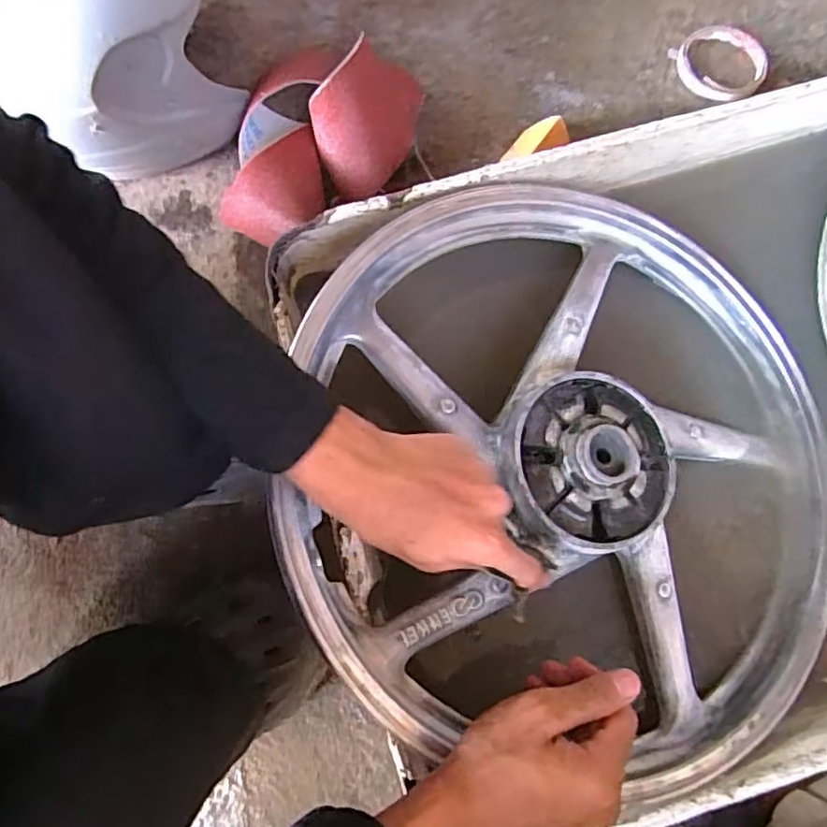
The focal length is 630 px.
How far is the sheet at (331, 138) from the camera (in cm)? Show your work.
Edge pixels: (385, 59), (243, 235)
Real span ≈ 20.4 cm
Apparent span = √((385 - 243)² + (235 - 59)²) = 226 px
Depth = focal length × real span / apparent span = 630 × 20.4 / 226 = 56.9 cm
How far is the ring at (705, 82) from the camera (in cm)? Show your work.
Edge pixels: (667, 55), (767, 56)
Real span ≈ 10.5 cm
Apparent span = √((767 - 667)² + (56 - 55)²) = 100 px
Depth = focal length × real span / apparent span = 630 × 10.5 / 100 = 66.2 cm
